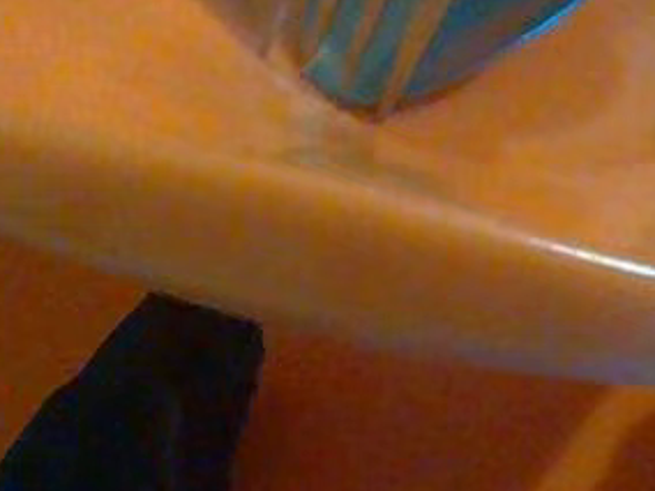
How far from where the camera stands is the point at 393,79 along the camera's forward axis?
10.3cm

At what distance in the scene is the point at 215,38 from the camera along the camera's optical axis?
0.348 ft

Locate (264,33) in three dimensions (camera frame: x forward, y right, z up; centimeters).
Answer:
(10.9, -0.7, 2.4)

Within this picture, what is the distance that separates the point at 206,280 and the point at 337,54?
55mm

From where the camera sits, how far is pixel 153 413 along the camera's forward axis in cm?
7.4

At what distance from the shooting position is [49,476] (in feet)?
0.221

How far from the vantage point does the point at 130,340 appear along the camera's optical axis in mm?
79

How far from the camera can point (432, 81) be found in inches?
4.08

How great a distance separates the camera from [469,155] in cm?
10.2

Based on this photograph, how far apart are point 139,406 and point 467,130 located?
0.050 meters

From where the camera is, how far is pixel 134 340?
0.079m

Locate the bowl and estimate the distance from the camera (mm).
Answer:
(630, 275), 47 mm

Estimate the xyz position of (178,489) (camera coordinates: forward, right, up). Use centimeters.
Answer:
(7.7, -1.2, -2.0)

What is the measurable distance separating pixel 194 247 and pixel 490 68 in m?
0.064

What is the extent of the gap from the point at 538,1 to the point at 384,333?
0.202ft
